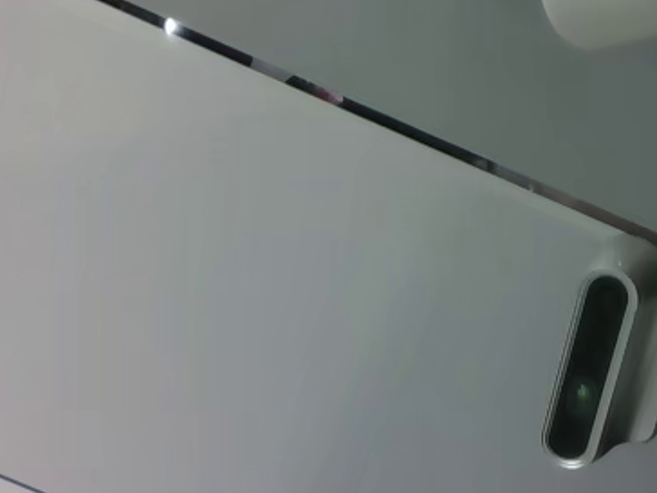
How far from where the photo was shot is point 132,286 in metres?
0.866

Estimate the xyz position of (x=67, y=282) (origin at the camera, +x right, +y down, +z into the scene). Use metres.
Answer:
(-0.203, 0.028, 0.868)

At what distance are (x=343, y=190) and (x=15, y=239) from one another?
0.256m

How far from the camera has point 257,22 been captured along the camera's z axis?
2.885 ft

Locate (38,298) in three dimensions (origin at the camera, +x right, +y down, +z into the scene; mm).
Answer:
(-226, 41, 871)

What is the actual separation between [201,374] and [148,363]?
0.138ft

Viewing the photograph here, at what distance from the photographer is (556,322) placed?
85.4 centimetres

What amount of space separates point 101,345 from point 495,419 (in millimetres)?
317

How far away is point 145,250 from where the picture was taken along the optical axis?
0.861m

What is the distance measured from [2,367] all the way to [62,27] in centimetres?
26.9

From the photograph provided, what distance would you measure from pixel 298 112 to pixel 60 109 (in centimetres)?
17.9

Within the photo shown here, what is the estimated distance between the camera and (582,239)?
0.844 metres

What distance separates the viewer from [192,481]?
0.892 m

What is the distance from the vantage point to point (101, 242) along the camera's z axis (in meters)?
0.861

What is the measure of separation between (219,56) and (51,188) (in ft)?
0.538

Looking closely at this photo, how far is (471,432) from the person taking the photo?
87.3 centimetres

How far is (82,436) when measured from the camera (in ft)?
2.916

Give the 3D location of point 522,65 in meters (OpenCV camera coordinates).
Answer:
(0.155, -0.144, 0.876)
